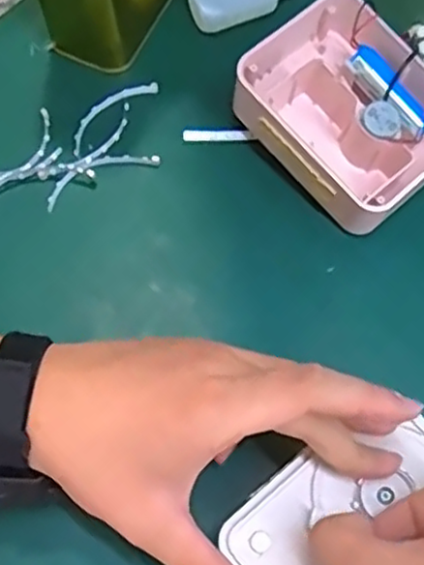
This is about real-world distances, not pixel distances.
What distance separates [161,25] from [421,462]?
0.347 m

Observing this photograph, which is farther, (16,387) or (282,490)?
(282,490)

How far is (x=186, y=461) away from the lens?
11.60 inches

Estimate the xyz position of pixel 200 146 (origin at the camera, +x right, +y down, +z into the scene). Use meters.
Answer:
(-0.007, -0.089, 0.466)

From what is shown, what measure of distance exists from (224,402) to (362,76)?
0.849 feet

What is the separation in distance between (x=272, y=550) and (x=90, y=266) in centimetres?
22.0

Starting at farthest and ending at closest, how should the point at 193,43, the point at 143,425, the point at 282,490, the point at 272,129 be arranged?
1. the point at 193,43
2. the point at 272,129
3. the point at 282,490
4. the point at 143,425

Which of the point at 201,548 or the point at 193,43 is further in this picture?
the point at 193,43

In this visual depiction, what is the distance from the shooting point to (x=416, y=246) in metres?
0.504

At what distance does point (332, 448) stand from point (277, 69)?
10.33 inches

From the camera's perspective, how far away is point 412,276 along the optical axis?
0.503 m

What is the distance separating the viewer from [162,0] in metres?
0.509

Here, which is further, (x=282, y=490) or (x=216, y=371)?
(x=282, y=490)

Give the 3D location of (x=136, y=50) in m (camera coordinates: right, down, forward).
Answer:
(-0.051, -0.159, 0.499)

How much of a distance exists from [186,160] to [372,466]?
0.784 feet

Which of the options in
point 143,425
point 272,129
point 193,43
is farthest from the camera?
point 193,43

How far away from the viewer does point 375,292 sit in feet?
1.643

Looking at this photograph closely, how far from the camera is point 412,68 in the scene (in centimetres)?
43.5

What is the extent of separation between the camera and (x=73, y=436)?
0.990ft

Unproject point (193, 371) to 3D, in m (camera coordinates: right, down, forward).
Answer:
(-0.008, 0.040, 0.304)

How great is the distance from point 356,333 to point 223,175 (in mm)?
150

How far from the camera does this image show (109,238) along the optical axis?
1.502 ft

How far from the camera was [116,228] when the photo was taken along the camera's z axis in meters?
0.458
